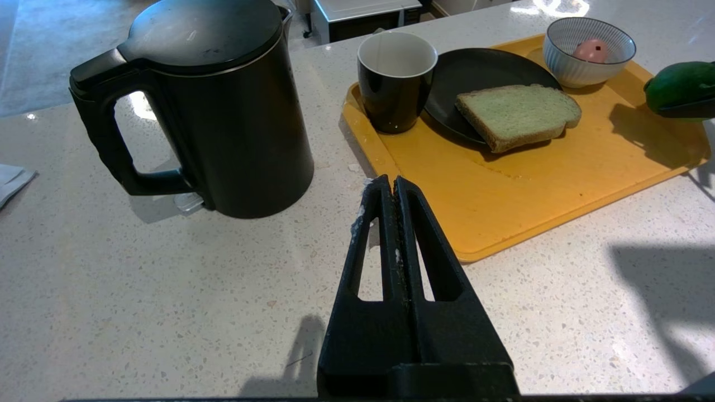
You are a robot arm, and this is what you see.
A straight line from the mug located at (396, 78) to the striped bowl located at (577, 72) would be 0.281 m long.
The depth of the black kettle located at (224, 112) is 0.286 m.
The estimated width of the mug located at (396, 78) is 0.084 m.
Between the speckled countertop located at (167, 290) and the yellow tray located at (535, 195), the one more in the foreground is the speckled countertop.
Of the pair the mug located at (396, 78) and the striped bowl located at (577, 72), the one farther out is the striped bowl.
